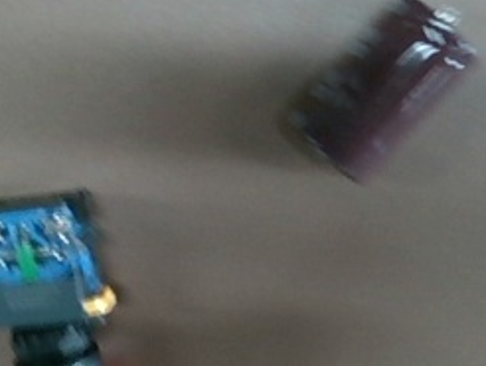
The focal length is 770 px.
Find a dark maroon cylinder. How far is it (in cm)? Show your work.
Location: (409, 60)
Endpoints: (349, 50), (422, 117)
Span in pixels = sqrt((422 - 349)^2 + (117 - 50)^2) = 99 px
Actual span: about 2.9 cm
Distance from the camera = focal length * actual span / span in pixels = 770 * 2.9 / 99 = 22.6 cm
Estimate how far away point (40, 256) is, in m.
0.243
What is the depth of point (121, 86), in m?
0.253
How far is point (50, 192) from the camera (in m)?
0.265
